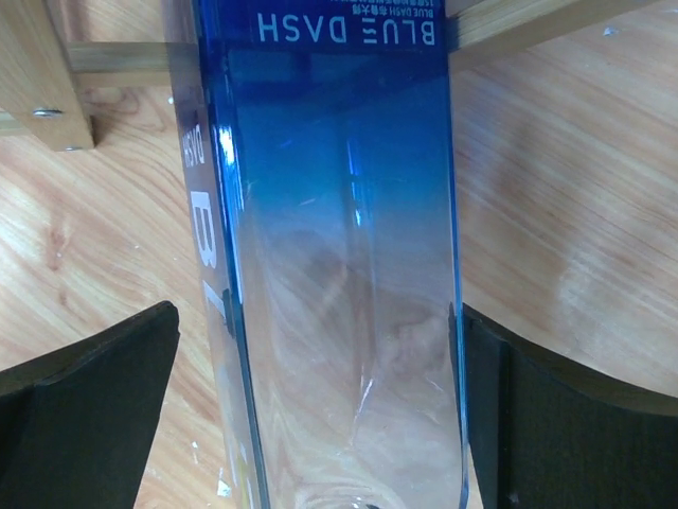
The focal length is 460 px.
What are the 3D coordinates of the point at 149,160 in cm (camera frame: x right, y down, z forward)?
(-9.5, -4.7, 22.6)

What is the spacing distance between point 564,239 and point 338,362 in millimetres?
113

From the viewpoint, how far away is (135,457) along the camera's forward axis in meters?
0.11

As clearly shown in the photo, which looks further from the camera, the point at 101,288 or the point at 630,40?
the point at 101,288

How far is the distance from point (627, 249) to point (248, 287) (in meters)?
0.14

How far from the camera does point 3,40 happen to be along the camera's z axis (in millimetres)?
73

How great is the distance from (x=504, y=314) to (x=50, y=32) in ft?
0.56

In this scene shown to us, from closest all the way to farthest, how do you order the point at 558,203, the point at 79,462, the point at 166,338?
the point at 79,462 → the point at 166,338 → the point at 558,203

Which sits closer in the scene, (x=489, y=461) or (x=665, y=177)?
(x=489, y=461)

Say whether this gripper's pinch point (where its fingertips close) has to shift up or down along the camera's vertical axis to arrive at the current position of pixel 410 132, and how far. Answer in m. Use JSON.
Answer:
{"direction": "up", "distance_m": 0.046}

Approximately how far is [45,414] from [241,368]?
0.118 ft

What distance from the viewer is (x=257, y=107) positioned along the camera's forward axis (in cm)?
8.7

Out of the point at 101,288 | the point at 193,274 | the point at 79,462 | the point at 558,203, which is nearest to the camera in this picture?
the point at 79,462

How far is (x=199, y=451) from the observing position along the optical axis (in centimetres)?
25.2

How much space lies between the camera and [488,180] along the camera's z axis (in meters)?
0.18

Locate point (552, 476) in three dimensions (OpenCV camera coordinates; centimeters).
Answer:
(3.7, 3.9, 8.0)

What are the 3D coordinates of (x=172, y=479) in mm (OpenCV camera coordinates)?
(-98, 132, 264)

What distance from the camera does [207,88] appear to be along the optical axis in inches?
3.34

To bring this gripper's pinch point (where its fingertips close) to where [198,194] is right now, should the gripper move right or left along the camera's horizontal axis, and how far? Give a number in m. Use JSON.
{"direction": "left", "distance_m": 0.026}

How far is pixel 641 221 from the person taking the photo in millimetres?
161

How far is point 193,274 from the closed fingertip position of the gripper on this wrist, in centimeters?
10.5

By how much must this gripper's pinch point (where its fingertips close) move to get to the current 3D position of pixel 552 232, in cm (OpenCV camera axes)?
(8.9, -2.7, 2.3)

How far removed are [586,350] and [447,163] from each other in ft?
0.38

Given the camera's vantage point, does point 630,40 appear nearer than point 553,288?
Yes

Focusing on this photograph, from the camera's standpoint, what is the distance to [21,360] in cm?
28.9

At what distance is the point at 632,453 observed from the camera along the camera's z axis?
58 mm
